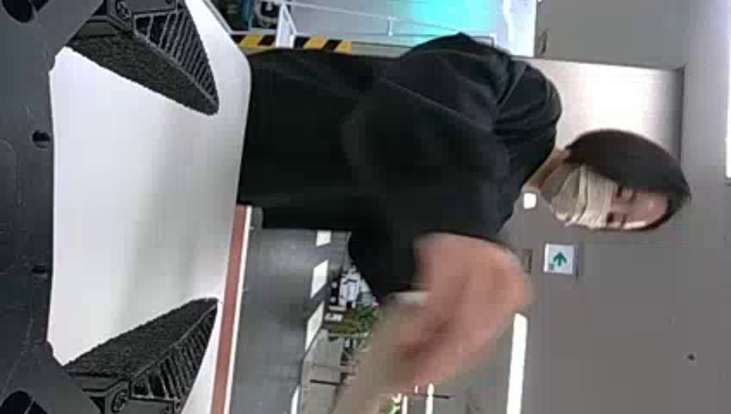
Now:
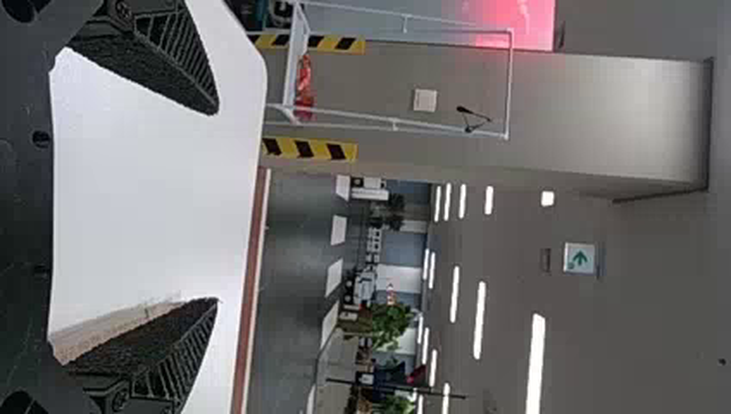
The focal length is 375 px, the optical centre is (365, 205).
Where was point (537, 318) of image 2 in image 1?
[518, 318]
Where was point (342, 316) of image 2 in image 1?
[327, 317]
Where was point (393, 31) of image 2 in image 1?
[379, 34]
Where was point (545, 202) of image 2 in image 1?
[527, 204]
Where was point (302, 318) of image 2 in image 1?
[288, 318]
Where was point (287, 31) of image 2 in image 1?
[273, 32]
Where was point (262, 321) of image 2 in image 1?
[246, 322]
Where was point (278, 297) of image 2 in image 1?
[262, 298]
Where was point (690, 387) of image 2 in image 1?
[662, 382]
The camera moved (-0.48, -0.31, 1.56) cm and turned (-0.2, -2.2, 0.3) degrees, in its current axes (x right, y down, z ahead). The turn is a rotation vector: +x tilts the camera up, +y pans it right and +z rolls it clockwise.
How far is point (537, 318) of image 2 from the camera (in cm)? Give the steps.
Same point in image 1: (518, 318)
Lens distortion: small
With the camera's turn undone = (518, 318) rotated by (0.2, 2.2, -0.3) degrees = (535, 318)
Disparity in x = 535 - 537 = -2 px, too small to triangulate
Estimated depth ≈ 392.9 cm
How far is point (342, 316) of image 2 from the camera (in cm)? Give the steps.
Same point in image 1: (327, 317)
Lens distortion: small
With the camera's turn undone = (327, 317) rotated by (0.2, 2.2, -0.3) degrees = (342, 315)
Disparity in y = 315 - 316 = -1 px, too small to triangulate
Estimated depth ≈ 897.0 cm
